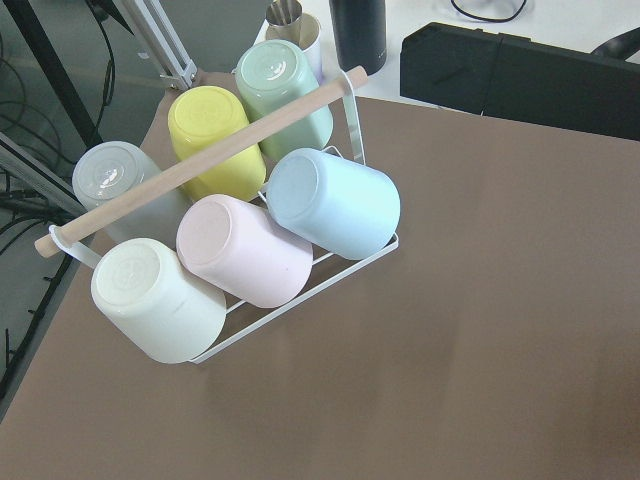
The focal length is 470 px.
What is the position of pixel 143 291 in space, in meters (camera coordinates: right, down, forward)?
(-0.112, 0.031, 0.294)

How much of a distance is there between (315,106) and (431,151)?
0.204 meters

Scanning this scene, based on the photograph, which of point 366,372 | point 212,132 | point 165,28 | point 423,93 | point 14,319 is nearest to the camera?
point 212,132

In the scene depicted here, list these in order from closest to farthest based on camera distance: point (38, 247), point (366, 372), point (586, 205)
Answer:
point (38, 247)
point (366, 372)
point (586, 205)

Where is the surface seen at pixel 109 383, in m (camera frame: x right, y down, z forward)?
(-0.200, 0.134, 0.441)

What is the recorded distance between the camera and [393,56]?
656 millimetres

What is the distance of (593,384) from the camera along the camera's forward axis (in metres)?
0.380

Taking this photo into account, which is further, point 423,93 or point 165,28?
point 423,93

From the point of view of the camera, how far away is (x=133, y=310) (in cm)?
29.3

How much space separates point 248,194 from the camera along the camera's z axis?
0.406m

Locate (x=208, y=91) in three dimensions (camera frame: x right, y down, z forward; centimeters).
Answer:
(-8.5, -11.5, 35.3)

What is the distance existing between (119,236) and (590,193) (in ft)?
1.401

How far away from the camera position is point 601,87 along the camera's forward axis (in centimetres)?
46.4

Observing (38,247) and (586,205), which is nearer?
(38,247)

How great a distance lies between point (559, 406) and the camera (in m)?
0.378

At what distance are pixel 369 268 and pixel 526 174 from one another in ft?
0.598

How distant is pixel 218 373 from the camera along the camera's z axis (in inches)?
16.91

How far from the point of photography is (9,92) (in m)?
1.771

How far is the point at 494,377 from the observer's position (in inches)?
15.50

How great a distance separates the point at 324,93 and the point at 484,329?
24.6 centimetres

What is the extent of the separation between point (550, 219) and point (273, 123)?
284mm

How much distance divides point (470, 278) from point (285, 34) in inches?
14.93

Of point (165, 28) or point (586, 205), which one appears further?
point (165, 28)
